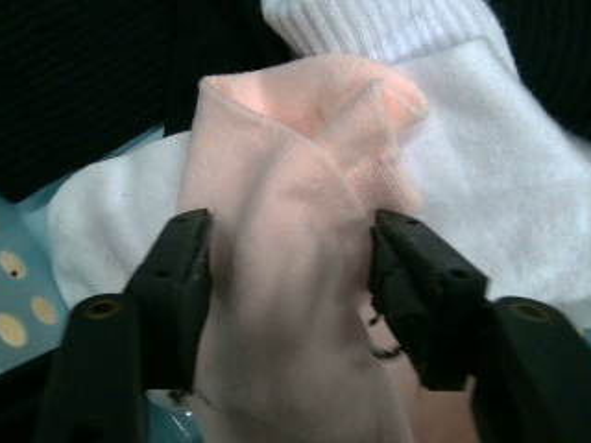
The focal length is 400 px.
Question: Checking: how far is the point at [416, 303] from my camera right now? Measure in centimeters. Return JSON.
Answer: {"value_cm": 7.2}

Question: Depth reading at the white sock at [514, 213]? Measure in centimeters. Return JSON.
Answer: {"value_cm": 10.9}

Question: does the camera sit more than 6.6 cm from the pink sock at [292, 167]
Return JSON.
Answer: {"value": true}

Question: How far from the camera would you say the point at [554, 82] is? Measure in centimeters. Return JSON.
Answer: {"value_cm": 10.9}

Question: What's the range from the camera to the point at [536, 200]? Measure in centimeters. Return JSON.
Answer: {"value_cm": 10.7}

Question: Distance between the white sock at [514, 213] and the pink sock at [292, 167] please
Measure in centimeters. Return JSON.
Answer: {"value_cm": 6.2}

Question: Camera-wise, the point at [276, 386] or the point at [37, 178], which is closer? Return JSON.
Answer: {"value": "point at [276, 386]"}

